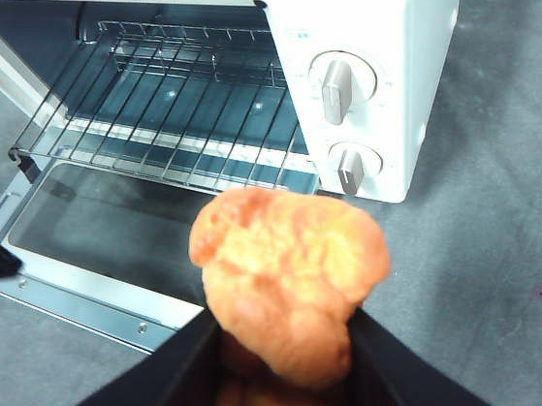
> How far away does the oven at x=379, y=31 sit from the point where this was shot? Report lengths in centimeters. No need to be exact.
20
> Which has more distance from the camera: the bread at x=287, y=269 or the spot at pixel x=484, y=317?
spot at pixel x=484, y=317
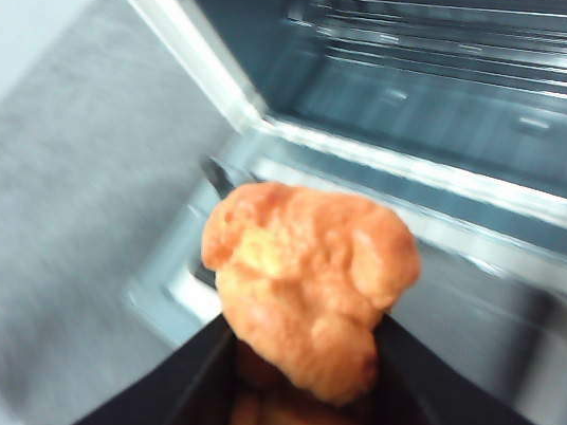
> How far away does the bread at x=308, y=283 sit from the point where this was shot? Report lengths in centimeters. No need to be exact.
10
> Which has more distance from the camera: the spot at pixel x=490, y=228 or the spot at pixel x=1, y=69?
spot at pixel x=1, y=69
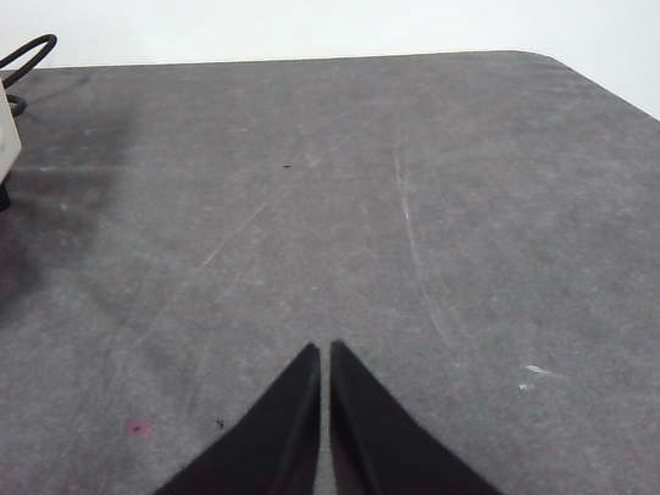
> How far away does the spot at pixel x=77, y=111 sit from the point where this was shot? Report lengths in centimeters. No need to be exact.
54
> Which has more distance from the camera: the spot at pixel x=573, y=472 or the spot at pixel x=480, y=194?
spot at pixel x=480, y=194
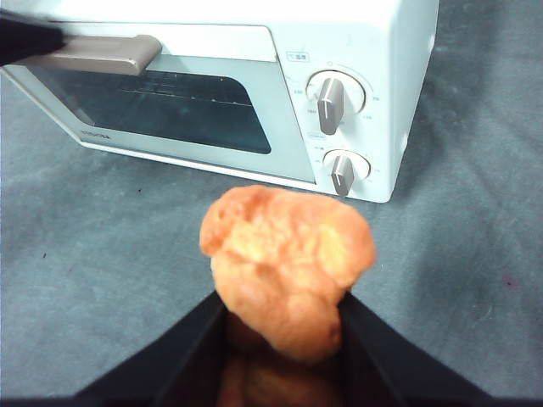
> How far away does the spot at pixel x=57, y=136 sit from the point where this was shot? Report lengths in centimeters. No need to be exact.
52
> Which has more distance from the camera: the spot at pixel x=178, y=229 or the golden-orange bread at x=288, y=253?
spot at pixel x=178, y=229
